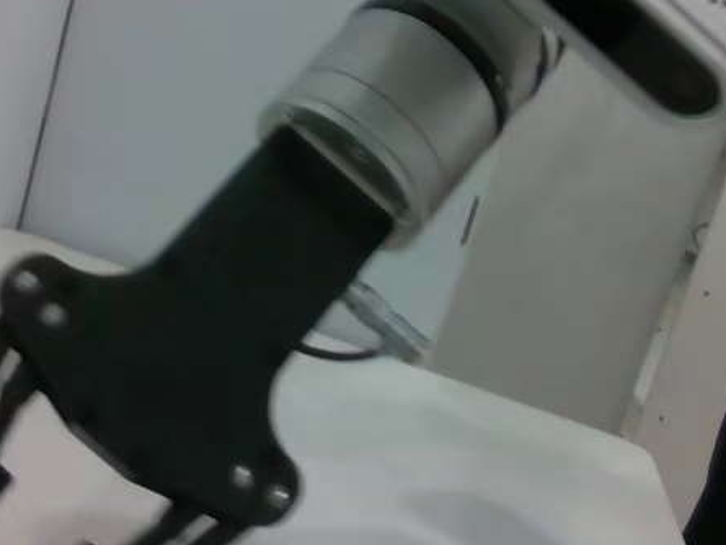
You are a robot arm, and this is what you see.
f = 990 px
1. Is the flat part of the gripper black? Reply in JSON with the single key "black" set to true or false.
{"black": true}
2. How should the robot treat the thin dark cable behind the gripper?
Move around it slowly so that it doesn't get snagged or pulled.
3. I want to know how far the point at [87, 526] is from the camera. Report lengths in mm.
About 413 millimetres.
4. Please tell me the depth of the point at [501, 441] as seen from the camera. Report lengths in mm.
About 714 millimetres.
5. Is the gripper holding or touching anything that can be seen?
No object can be seen in its grasp, though the ends of its fingers are out of view.
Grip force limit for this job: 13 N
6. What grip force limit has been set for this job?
13 N
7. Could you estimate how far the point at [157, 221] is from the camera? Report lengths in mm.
About 887 millimetres.
